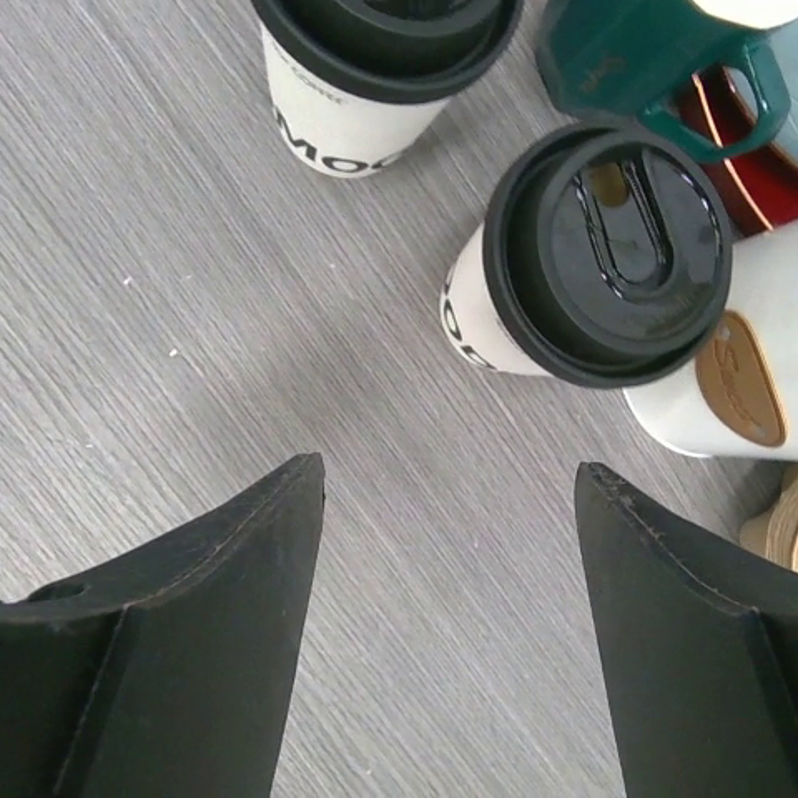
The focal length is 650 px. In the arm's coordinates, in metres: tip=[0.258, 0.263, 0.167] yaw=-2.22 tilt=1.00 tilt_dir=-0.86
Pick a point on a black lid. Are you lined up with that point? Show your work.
Black lid: pixel (391, 37)
Going straight down, the gripper lands at: (350, 466)
Offset right in the image ≈ -0.009 m, ignoring height (the point only appears right of the landing spot because of the viewpoint)
Offset up in the image ≈ 0.123 m
Image right, in the arm's axes = (cos(yaw), sin(yaw)) = (cos(-2.22), sin(-2.22)) = (-0.605, -0.797)
Image up, in the arm's axes = (-sin(yaw), cos(yaw)) = (0.797, -0.605)
Move = offset right × image right + offset up × image up = -0.009 × (-0.605, -0.797) + 0.123 × (0.797, -0.605) = (0.103, -0.067) m
Goal = tip + move = (0.258, 0.263) + (0.103, -0.067) = (0.361, 0.196) m
Distance to move = √(0.103² + (-0.067)²) = 0.123 m
Lined up (within 0.02 m)? 0.123 ≥ 0.02, so no
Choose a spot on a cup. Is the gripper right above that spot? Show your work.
Cup: pixel (591, 278)
Going straight down, the gripper lands at: (350, 466)
Offset right in the image ≈ 0.054 m
Offset up in the image ≈ 0.058 m
Image right, in the arm's axes = (cos(yaw), sin(yaw)) = (cos(-2.22), sin(-2.22)) = (-0.605, -0.797)
Image up, in the arm's axes = (-sin(yaw), cos(yaw)) = (0.797, -0.605)
Move = offset right × image right + offset up × image up = 0.054 × (-0.605, -0.797) + 0.058 × (0.797, -0.605) = (0.014, -0.078) m
Goal = tip + move = (0.258, 0.263) + (0.014, -0.078) = (0.272, 0.185) m
Distance to move = √(0.014² + (-0.078)²) = 0.079 m
Lined up (within 0.02 m)? 0.079 ≥ 0.02, so no
